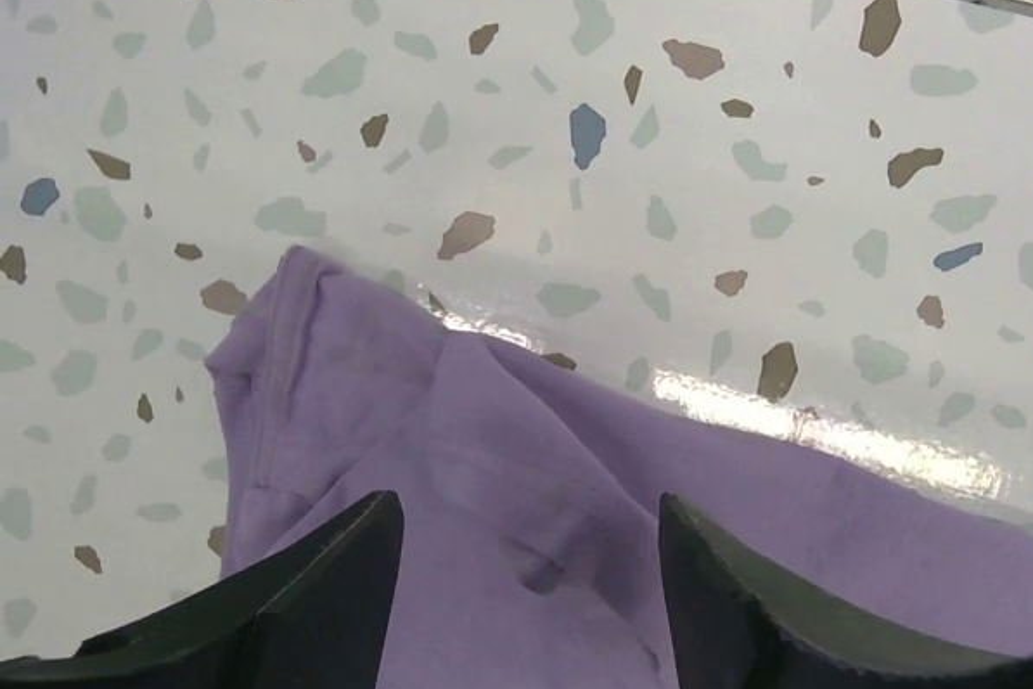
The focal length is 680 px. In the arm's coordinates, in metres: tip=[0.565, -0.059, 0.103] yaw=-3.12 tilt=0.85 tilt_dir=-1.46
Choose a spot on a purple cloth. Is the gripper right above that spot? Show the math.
Purple cloth: pixel (528, 684)
Spot straight below the gripper: (559, 470)
Gap right in the image ≈ -0.012 m
Gap up in the image ≈ -0.077 m
Image right, in the arm's axes = (cos(yaw), sin(yaw)) = (cos(-3.12), sin(-3.12)) = (-1.000, -0.022)
Image up, in the arm's axes = (-sin(yaw), cos(yaw)) = (0.022, -1.000)
Move = gap right * image right + gap up * image up = -0.012 * (-1.000, -0.022) + (-0.077) * (0.022, -1.000) = (0.010, 0.077) m
Target = tip + move = (0.565, -0.059) + (0.010, 0.077) = (0.575, 0.018) m
Length of the move = sqrt(0.010^2 + 0.077^2) = 0.078 m
Lined up (within 0.02 m)? 0.078 >= 0.02, so no
